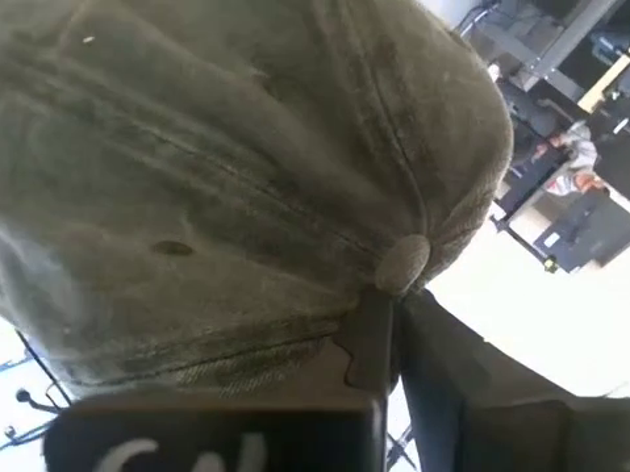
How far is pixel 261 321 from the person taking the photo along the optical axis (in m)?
0.106

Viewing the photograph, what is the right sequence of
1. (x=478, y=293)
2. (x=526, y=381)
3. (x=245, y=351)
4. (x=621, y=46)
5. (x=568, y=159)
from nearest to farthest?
(x=526, y=381), (x=245, y=351), (x=621, y=46), (x=568, y=159), (x=478, y=293)

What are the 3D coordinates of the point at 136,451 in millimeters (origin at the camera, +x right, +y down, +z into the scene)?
(-15, 18, 36)

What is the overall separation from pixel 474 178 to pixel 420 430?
6.4 cm

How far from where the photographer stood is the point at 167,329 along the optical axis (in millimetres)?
108

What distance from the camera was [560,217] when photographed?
2944 mm

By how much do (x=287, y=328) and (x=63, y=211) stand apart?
0.219ft

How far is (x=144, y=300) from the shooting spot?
11.0 centimetres

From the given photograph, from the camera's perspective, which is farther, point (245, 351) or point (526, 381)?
point (245, 351)

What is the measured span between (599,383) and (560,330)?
1.638 ft

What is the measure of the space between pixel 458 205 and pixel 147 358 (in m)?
0.088

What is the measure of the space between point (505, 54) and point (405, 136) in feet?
9.921

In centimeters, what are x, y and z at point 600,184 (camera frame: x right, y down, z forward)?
(196.5, -35.3, 280.5)

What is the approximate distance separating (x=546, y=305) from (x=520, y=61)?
177.5 cm

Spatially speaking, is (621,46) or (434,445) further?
(621,46)

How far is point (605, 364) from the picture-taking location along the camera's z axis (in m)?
3.084

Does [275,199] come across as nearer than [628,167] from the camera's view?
Yes

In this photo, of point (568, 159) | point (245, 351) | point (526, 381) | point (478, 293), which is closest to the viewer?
point (526, 381)

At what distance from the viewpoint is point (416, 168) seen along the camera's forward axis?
0.109 metres

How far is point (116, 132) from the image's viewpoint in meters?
0.113

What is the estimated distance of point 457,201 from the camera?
11.0 centimetres

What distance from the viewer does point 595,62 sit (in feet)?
8.416

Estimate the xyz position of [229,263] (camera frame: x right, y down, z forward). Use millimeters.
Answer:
(-22, 7, 111)
